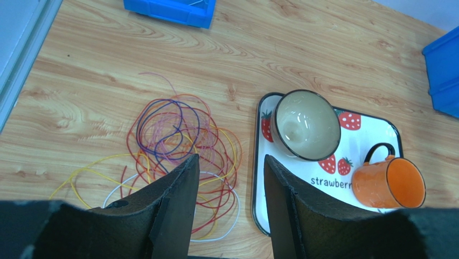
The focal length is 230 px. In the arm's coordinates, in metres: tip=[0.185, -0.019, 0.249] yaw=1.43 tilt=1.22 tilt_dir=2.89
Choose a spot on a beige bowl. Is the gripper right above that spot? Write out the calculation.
Beige bowl: at (305, 121)
Where the gripper would land: (187, 189)
Error right in the image ≈ 0.211 m
Error up in the image ≈ 0.135 m
Image right, in the arm's axes = (cos(yaw), sin(yaw)) = (cos(1.43), sin(1.43)) = (0.140, 0.990)
Image up, in the arm's axes = (-sin(yaw), cos(yaw)) = (-0.990, 0.140)
Move = error right · image right + error up · image up = 0.211 · (0.140, 0.990) + 0.135 · (-0.990, 0.140) = (-0.104, 0.228) m
New position = tip + move = (0.185, -0.019) + (-0.104, 0.228) = (0.081, 0.209) m
Distance to move = √((-0.104)² + 0.228²) = 0.251 m
Lined up (within 0.02 m)? 0.251 ≥ 0.02, so no
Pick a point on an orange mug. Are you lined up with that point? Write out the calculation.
Orange mug: at (397, 187)
Where the gripper would land: (187, 189)
Error right in the image ≈ 0.384 m
Error up in the image ≈ 0.014 m
Image right, in the arm's axes = (cos(yaw), sin(yaw)) = (cos(1.43), sin(1.43)) = (0.140, 0.990)
Image up, in the arm's axes = (-sin(yaw), cos(yaw)) = (-0.990, 0.140)
Move = error right · image right + error up · image up = 0.384 · (0.140, 0.990) + 0.014 · (-0.990, 0.140) = (0.040, 0.382) m
New position = tip + move = (0.185, -0.019) + (0.040, 0.382) = (0.225, 0.363) m
Distance to move = √(0.040² + 0.382²) = 0.384 m
Lined up (within 0.02 m)? 0.384 ≥ 0.02, so no
